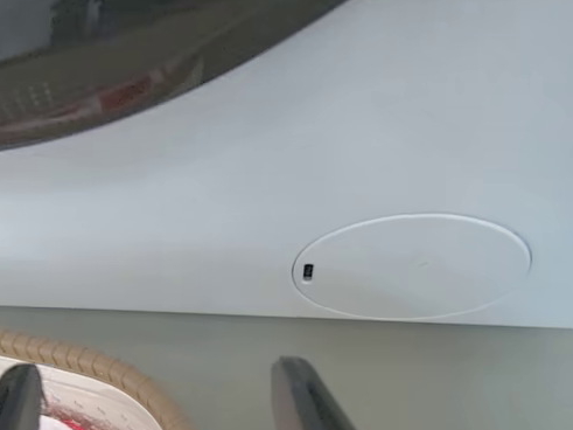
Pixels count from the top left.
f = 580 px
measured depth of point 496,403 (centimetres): 37.0
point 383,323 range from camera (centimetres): 39.2
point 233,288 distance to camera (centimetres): 34.4
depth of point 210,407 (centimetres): 36.0
